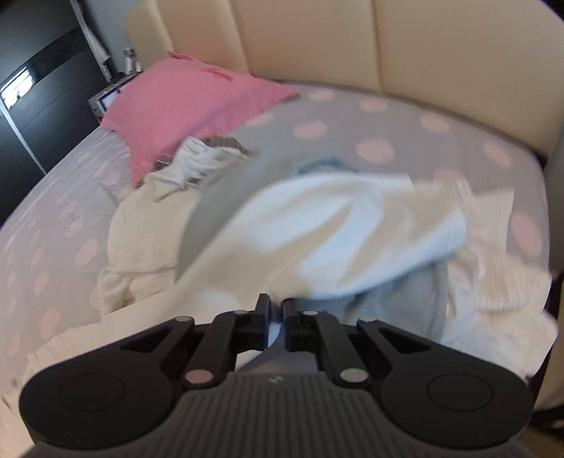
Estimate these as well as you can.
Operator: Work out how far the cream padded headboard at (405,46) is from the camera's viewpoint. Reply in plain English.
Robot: In camera coordinates, the cream padded headboard at (405,46) has a depth of 43.8 centimetres.
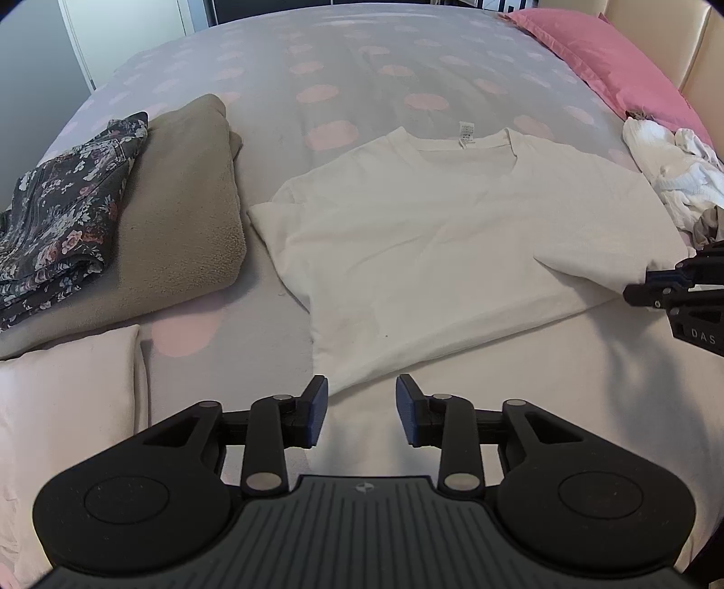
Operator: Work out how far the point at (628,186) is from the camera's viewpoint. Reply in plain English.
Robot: In camera coordinates, the point at (628,186) has a depth of 39.4 centimetres.
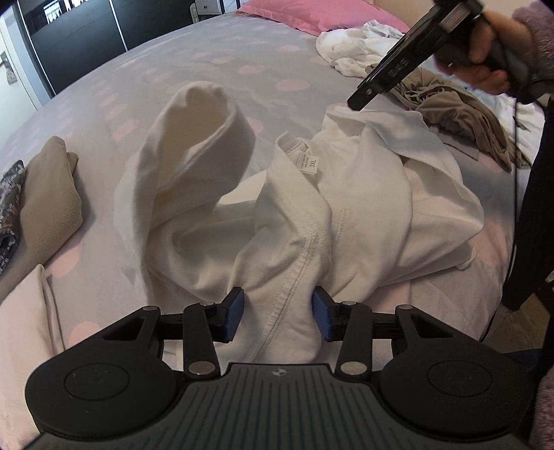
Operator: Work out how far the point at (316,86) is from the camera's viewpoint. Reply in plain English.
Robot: In camera coordinates, the point at (316,86) has a depth of 46.5 centimetres.
